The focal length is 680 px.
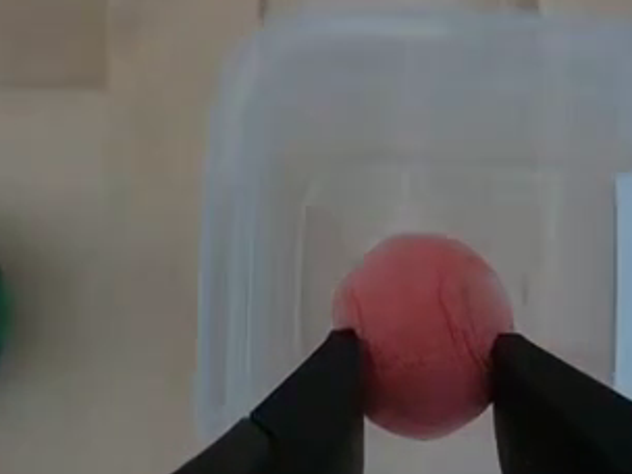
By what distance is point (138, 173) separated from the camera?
0.219 meters

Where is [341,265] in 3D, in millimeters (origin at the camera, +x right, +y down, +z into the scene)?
(9, 9, 220)

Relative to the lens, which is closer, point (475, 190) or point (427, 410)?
point (427, 410)

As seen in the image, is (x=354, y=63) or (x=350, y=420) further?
(x=354, y=63)

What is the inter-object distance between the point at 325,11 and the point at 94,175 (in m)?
0.091

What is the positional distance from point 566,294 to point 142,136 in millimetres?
150

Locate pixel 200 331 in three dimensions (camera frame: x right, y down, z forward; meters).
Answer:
(-0.036, 0.030, 0.216)

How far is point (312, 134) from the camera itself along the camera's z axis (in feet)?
0.724

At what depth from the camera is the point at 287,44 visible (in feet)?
0.729

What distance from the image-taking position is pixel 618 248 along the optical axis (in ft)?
0.742

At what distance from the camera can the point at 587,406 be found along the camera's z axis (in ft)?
0.247

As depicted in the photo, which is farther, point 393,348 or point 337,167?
point 337,167

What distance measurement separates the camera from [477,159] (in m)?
0.224

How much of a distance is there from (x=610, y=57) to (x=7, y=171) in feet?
0.666

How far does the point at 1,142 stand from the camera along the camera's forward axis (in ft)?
0.714

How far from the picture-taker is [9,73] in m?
0.219

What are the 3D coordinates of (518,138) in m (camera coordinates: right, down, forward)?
(0.069, -0.034, 0.225)

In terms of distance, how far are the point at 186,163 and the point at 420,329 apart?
0.461 feet

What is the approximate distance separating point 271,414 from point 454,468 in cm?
16.4

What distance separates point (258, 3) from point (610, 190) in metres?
0.135

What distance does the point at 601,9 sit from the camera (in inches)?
8.98
